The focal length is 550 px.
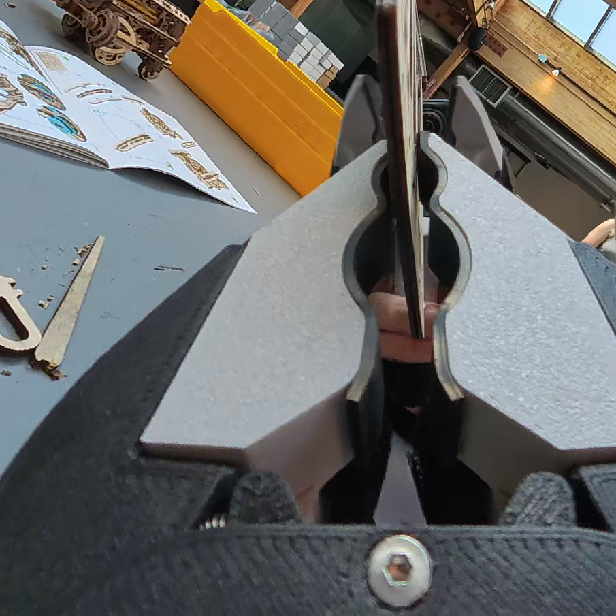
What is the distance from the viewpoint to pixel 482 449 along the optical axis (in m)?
0.07

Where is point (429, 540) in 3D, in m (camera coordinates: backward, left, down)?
(-0.057, -0.013, 0.021)

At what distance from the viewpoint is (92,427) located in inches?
3.07

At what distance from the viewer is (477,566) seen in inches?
2.15

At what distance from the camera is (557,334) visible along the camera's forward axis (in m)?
0.07

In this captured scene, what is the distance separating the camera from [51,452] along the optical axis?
3.02 inches

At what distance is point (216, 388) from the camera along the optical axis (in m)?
0.08

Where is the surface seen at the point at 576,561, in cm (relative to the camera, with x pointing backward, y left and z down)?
(-5.3, -2.6, 2.3)

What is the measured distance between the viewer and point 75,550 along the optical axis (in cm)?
6.8

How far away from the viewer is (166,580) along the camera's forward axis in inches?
2.36

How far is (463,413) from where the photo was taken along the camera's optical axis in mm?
72
